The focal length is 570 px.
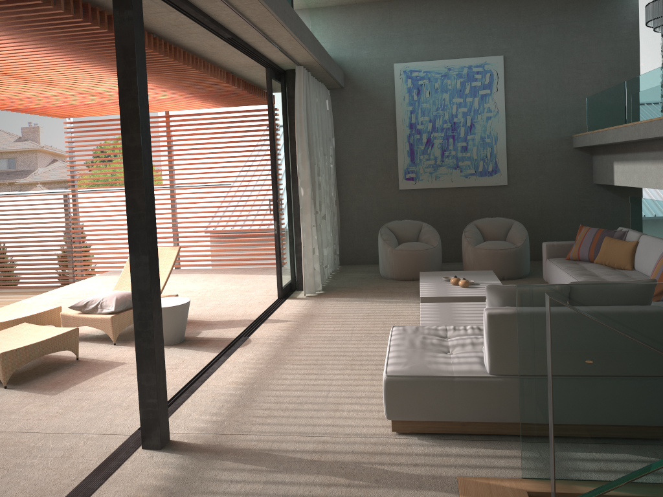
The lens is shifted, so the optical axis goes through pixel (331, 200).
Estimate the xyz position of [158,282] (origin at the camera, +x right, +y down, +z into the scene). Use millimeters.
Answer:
(-1029, 489, 3411)

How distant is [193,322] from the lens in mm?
6352

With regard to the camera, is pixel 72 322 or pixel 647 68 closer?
pixel 72 322

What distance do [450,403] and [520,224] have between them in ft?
17.6

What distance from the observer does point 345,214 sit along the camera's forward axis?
377 inches

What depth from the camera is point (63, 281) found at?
34.8 ft

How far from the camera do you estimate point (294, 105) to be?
297 inches

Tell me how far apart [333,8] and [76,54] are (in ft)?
17.0

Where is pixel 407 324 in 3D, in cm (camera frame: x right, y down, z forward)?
(77, 126, 579)

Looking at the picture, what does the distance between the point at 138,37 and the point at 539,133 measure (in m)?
7.26

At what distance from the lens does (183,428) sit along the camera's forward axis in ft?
11.9

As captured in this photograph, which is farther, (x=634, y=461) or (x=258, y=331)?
(x=258, y=331)

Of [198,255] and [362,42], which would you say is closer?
[362,42]

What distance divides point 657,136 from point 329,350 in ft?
12.9

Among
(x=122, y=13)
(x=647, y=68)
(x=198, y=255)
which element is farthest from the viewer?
(x=198, y=255)

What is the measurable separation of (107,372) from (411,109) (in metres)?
6.22

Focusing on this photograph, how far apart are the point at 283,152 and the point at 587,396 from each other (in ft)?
18.2

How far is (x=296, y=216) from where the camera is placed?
7639 mm

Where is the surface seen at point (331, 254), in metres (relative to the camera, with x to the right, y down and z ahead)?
(0.01, 0.84, 8.87)

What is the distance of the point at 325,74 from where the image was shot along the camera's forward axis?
26.5 ft

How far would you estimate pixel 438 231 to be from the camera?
30.7 ft

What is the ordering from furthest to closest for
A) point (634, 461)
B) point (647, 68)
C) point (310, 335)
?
point (647, 68)
point (310, 335)
point (634, 461)

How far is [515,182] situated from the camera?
30.0 feet
